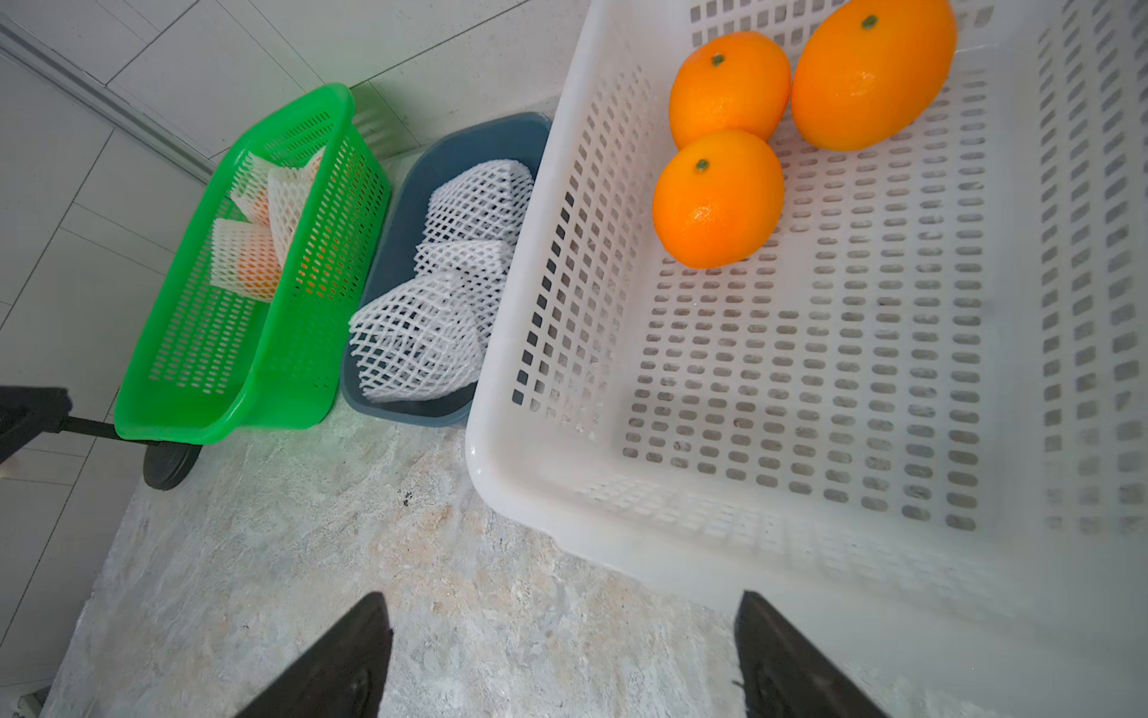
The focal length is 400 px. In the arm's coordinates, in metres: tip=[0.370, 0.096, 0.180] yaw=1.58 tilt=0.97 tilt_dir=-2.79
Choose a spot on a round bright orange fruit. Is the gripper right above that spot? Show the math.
Round bright orange fruit: pixel (875, 63)
Going straight down, the gripper lands at: (683, 592)
Gap right in the image ≈ 0.138 m
Gap up in the image ≈ 0.238 m
Image right, in the arm's axes = (cos(yaw), sin(yaw)) = (cos(1.58), sin(1.58)) = (-0.009, 1.000)
Image up, in the arm's axes = (-sin(yaw), cos(yaw)) = (-1.000, -0.009)
Move = gap right * image right + gap up * image up = 0.138 * (-0.009, 1.000) + 0.238 * (-1.000, -0.009) = (-0.239, 0.136) m
Target = tip + move = (0.370, 0.096) + (-0.239, 0.136) = (0.131, 0.232) m
Distance to move = sqrt((-0.239)^2 + 0.136^2) = 0.275 m
Lined up (within 0.02 m)? 0.275 >= 0.02, so no
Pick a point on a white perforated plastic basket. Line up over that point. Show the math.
White perforated plastic basket: pixel (843, 425)
Going straight down, the gripper lands at: (683, 592)
Gap right in the image ≈ 0.095 m
Gap up in the image ≈ 0.078 m
Image right, in the arm's axes = (cos(yaw), sin(yaw)) = (cos(1.58), sin(1.58)) = (-0.009, 1.000)
Image up, in the arm's axes = (-sin(yaw), cos(yaw)) = (-1.000, -0.009)
Move = gap right * image right + gap up * image up = 0.095 * (-0.009, 1.000) + 0.078 * (-1.000, -0.009) = (-0.079, 0.094) m
Target = tip + move = (0.370, 0.096) + (-0.079, 0.094) = (0.291, 0.190) m
Distance to move = sqrt((-0.079)^2 + 0.094^2) = 0.123 m
Lined up before the move (within 0.02 m)? 0.123 >= 0.02, so no
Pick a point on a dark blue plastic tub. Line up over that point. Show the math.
Dark blue plastic tub: pixel (512, 138)
Going straight down, the gripper lands at: (683, 592)
Gap right in the image ≈ -0.092 m
Gap up in the image ≈ 0.321 m
Image right, in the arm's axes = (cos(yaw), sin(yaw)) = (cos(1.58), sin(1.58)) = (-0.009, 1.000)
Image up, in the arm's axes = (-sin(yaw), cos(yaw)) = (-1.000, -0.009)
Move = gap right * image right + gap up * image up = -0.092 * (-0.009, 1.000) + 0.321 * (-1.000, -0.009) = (-0.320, -0.095) m
Target = tip + move = (0.370, 0.096) + (-0.320, -0.095) = (0.050, 0.001) m
Distance to move = sqrt((-0.320)^2 + (-0.095)^2) = 0.334 m
Lined up before the move (within 0.02 m)? 0.334 >= 0.02, so no
